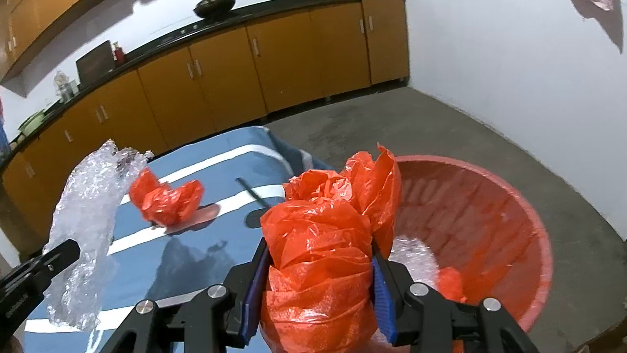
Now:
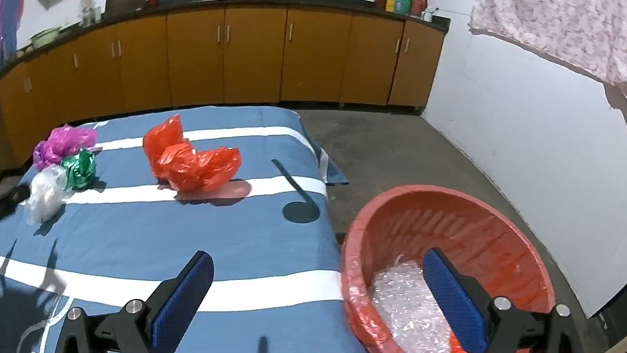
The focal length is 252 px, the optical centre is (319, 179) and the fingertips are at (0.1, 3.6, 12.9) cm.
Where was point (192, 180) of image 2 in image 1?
[170, 216]
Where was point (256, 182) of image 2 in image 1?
[224, 201]
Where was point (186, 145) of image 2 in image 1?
[159, 189]
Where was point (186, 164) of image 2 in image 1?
[162, 204]
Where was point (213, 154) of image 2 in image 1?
[181, 190]
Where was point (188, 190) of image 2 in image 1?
[171, 224]
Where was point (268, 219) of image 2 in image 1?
[233, 231]
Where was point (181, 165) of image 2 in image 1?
[159, 206]
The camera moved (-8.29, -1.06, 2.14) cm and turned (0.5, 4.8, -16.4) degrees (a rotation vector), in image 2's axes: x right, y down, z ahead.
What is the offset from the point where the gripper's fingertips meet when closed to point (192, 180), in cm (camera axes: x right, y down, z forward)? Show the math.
Same point in image 1: (170, 216)
Lens distortion: too large to triangulate
Depth ≈ 23.2 cm
Right of the camera ≈ -12.8 cm
Down from the camera ≈ 0.1 cm
From the fingertips = (right, down, depth) − fingertips = (-12.8, 0.1, 23.2) − (0.1, 3.6, 12.9) = (-12.9, -3.5, 10.3) cm
Would the fingertips close on that exact spot? no
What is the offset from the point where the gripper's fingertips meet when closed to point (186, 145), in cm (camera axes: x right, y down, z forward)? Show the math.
Same point in image 1: (159, 189)
Lens distortion: too large to triangulate
Depth ≈ 23.4 cm
Right of the camera ≈ -13.7 cm
Down from the camera ≈ -3.5 cm
From the fingertips = (right, down, depth) − fingertips = (-13.7, -3.5, 23.4) − (0.1, 3.6, 12.9) = (-13.8, -7.1, 10.5) cm
Would the fingertips close on that exact spot? no
